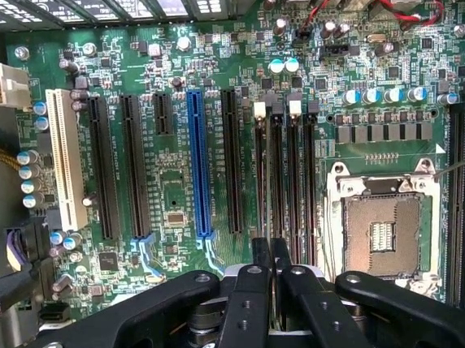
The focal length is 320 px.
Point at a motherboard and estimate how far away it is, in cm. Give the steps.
Position in the image: (180, 143)
Opposite edges: (23, 165), (448, 135)
Apparent size = sqrt((448 - 23)^2 + (165 - 135)^2) = 426 px
Actual size: about 26.9 cm
Depth = focal length * actual size / apparent size = 320 * 26.9 / 426 = 20.2 cm
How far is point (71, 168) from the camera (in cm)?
19.2
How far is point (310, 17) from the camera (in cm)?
16.7
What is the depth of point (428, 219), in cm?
21.0
